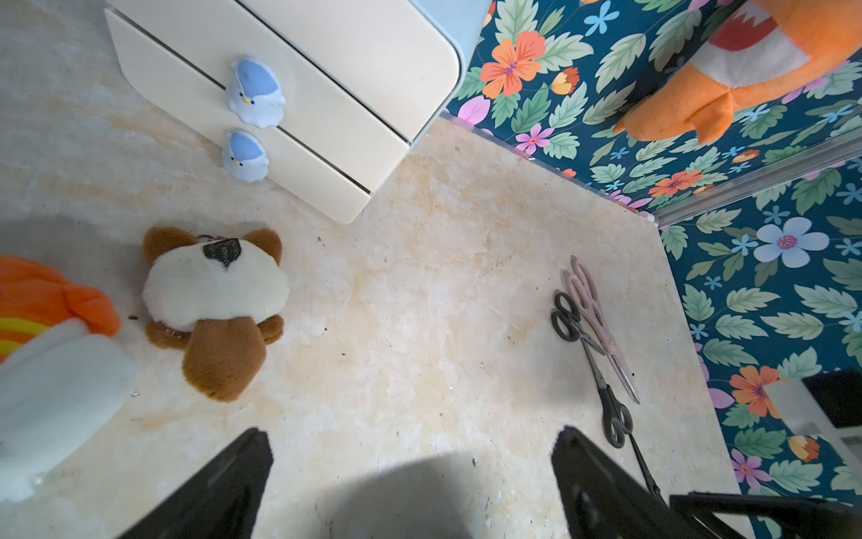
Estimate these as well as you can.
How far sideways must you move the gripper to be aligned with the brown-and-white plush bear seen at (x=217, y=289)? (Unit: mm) 113 mm left
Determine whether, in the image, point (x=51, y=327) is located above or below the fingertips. above
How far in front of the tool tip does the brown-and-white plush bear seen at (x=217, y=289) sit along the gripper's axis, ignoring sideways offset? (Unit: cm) 8.5 cm
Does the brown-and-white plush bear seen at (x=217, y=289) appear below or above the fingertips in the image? above
